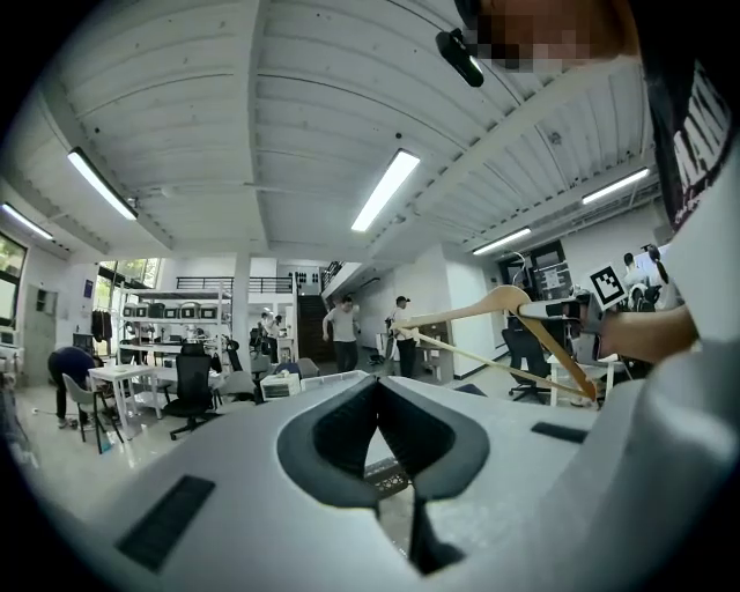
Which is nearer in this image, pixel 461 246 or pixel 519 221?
pixel 519 221

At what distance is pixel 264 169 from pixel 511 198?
333.6 centimetres

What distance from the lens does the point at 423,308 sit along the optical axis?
153.94 inches

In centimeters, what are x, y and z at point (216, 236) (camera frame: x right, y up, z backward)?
(-270.3, 100.4, -235.6)

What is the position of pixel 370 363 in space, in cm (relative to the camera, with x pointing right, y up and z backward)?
(-5.0, -169.6, -407.6)

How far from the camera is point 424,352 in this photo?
3.768m

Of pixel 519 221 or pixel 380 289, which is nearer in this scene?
pixel 519 221

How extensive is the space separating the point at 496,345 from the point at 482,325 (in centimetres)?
79.5

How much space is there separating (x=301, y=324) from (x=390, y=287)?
9.241ft

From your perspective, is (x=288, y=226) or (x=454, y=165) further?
(x=288, y=226)

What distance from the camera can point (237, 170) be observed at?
1318mm

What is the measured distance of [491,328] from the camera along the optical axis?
371.3 cm

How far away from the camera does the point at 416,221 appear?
276.0 centimetres

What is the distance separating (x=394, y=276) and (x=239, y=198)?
12.959ft

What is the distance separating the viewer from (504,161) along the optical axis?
1.429 metres

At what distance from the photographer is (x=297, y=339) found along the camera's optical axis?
4.561 m

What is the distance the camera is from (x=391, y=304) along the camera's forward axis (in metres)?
4.981
